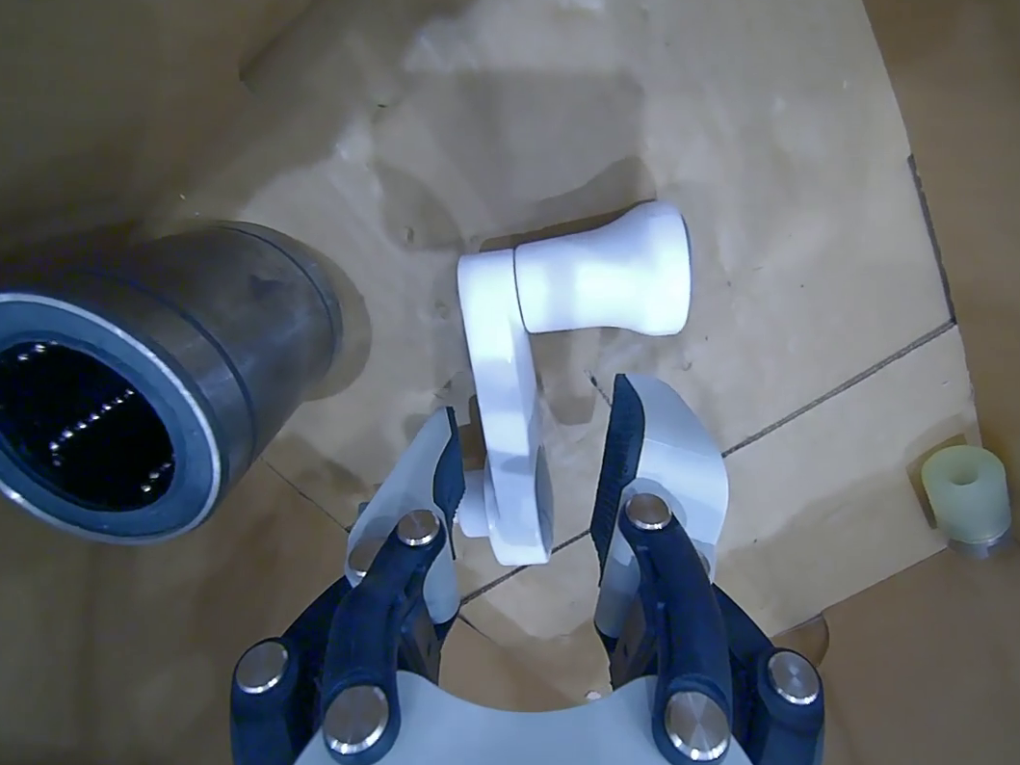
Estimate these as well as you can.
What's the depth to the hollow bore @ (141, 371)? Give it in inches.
3.0 inches
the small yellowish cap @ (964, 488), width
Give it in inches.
1.1 inches
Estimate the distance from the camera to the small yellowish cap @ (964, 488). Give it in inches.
6.3 inches
